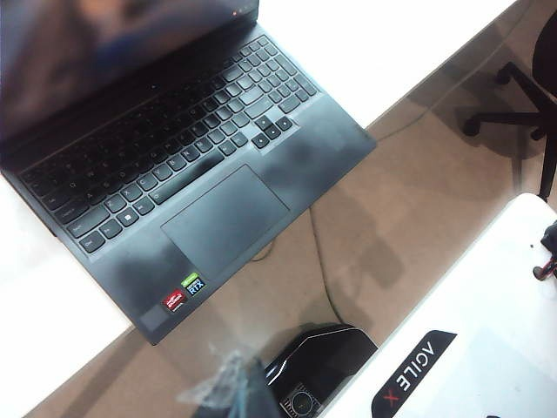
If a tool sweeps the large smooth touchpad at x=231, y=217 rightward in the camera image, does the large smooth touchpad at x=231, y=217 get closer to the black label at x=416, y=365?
yes

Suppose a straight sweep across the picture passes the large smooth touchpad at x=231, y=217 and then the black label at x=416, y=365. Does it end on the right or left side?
right

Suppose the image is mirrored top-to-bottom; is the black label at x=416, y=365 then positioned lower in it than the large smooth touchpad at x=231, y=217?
no

